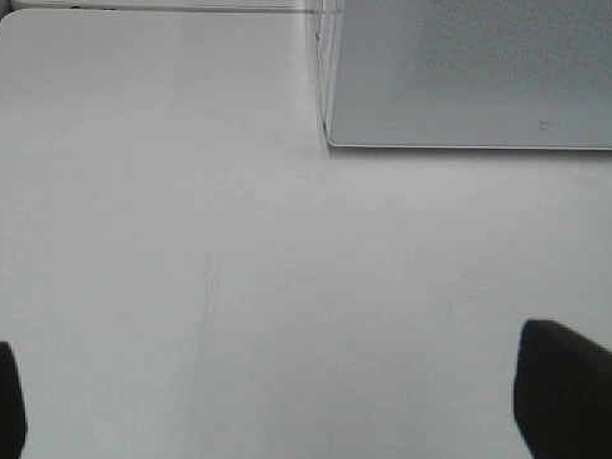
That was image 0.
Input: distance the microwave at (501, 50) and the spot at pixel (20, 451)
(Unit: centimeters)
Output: ~45 centimetres.
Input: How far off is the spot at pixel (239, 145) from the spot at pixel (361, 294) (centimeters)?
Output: ~19 centimetres.
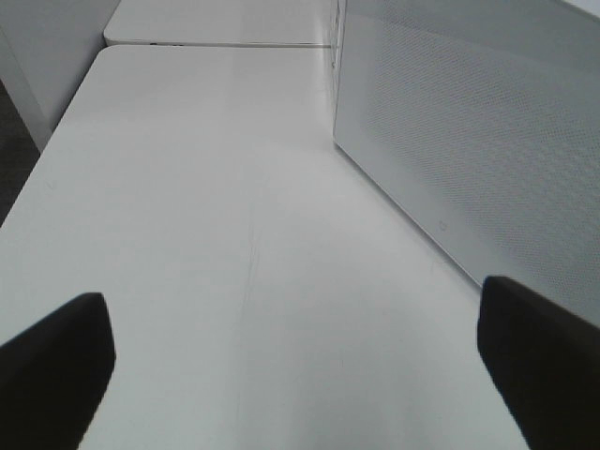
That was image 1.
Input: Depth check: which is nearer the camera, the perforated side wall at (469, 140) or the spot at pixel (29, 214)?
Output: The perforated side wall at (469, 140).
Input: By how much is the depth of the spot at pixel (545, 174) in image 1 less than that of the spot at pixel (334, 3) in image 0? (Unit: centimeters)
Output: 15 centimetres.
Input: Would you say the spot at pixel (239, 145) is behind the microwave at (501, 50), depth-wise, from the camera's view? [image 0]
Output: Yep.
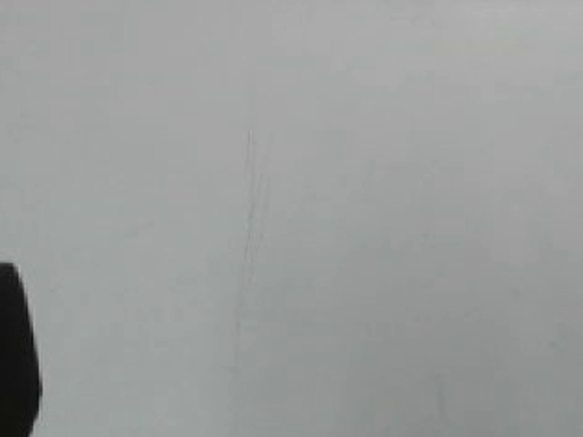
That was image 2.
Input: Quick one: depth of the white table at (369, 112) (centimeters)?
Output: ~46 centimetres.
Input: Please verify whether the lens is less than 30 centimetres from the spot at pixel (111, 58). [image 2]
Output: Nope.
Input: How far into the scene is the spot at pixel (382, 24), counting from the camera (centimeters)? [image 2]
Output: ~50 centimetres.
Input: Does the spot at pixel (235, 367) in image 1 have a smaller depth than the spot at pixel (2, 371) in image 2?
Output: Nope.
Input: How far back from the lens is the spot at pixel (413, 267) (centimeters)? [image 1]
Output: ~44 centimetres.
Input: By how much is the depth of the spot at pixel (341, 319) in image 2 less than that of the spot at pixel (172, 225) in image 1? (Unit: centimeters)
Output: 8 centimetres.
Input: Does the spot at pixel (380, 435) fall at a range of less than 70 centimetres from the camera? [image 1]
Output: Yep.
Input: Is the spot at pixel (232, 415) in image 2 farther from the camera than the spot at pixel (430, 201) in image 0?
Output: Nope.
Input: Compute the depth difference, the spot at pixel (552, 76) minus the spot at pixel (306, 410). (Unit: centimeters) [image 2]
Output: ~9 centimetres.
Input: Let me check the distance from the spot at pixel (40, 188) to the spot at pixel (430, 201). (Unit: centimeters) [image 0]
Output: ~33 centimetres.
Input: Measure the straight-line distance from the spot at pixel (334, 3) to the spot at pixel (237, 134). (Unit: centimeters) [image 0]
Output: ~16 centimetres.
